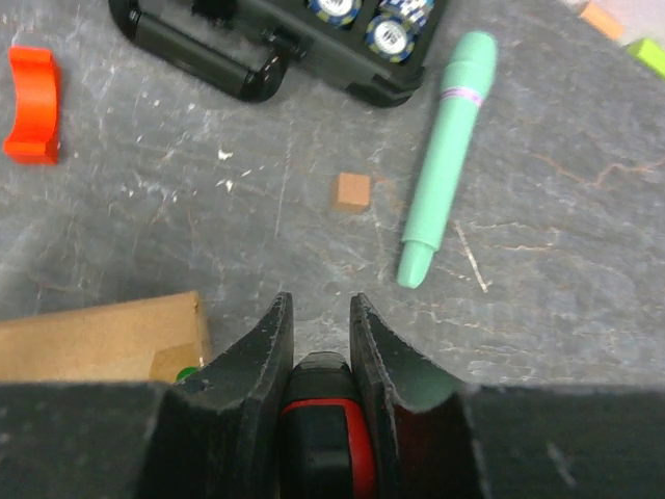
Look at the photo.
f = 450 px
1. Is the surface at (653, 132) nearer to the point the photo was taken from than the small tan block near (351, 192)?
No.
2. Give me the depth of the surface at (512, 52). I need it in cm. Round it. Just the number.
46
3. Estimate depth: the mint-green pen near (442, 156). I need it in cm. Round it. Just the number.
38
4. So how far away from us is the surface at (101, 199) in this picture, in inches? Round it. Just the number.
13
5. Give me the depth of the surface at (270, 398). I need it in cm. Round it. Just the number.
8
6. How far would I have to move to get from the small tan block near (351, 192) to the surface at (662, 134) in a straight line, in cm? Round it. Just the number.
39
